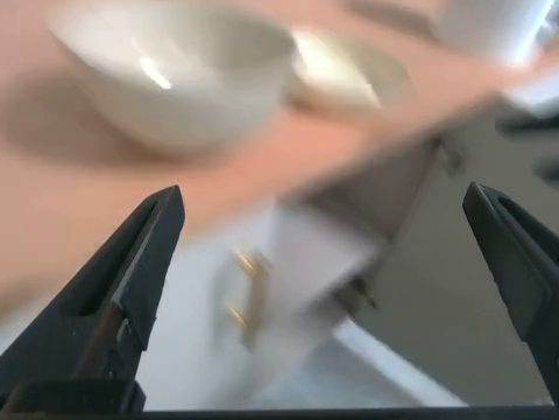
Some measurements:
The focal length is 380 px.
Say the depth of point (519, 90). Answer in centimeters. 47.8 centimeters
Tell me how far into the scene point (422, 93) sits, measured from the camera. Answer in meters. 0.395 meters
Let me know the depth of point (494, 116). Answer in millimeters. 520 millimeters
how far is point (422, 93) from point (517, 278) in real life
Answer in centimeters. 34.3 centimeters
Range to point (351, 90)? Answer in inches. 14.3 inches
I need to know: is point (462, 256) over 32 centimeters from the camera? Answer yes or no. yes
